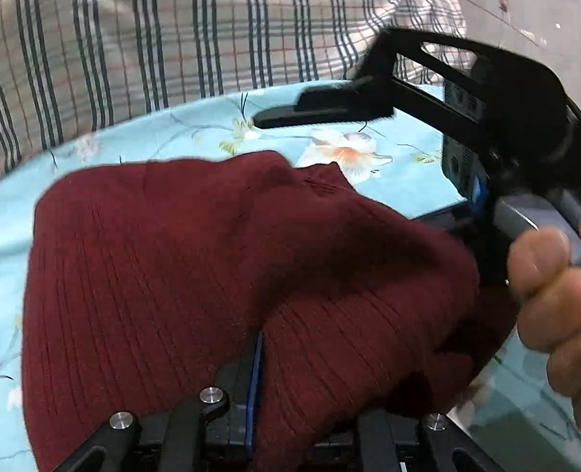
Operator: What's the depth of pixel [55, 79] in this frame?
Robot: Approximately 279 mm
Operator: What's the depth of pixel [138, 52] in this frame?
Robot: Approximately 333 mm
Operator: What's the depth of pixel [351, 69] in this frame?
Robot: Approximately 516 mm
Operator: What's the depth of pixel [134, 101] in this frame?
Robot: Approximately 367 mm
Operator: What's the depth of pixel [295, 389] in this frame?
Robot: Approximately 73 mm
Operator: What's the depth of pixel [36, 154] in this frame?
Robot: Approximately 319 mm
